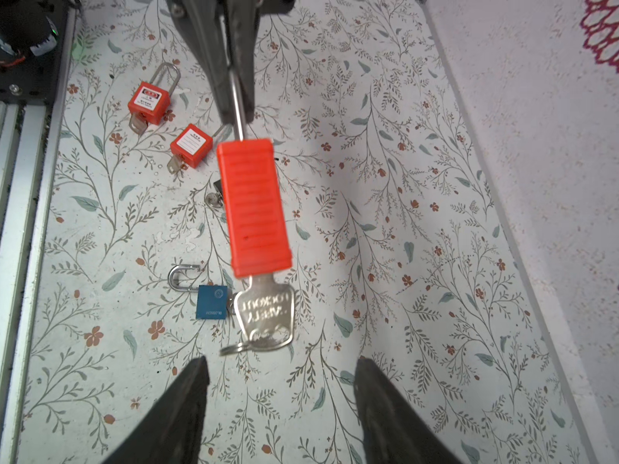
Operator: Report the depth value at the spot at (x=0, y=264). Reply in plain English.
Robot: The distance between the camera and the spot at (x=0, y=264) comes out to 25.1 cm.
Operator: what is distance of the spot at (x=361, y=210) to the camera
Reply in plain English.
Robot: The spot at (x=361, y=210) sits 42.6 cm from the camera.
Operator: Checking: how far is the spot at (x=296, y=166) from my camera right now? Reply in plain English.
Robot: The spot at (x=296, y=166) has a depth from the camera of 41.0 cm.
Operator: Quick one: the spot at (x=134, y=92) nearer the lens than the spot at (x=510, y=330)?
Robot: yes
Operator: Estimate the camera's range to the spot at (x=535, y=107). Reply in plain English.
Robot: Relative to the camera, the spot at (x=535, y=107) sits at a depth of 50.7 cm.
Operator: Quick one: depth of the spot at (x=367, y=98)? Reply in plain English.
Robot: The distance between the camera and the spot at (x=367, y=98) comes out to 50.2 cm.
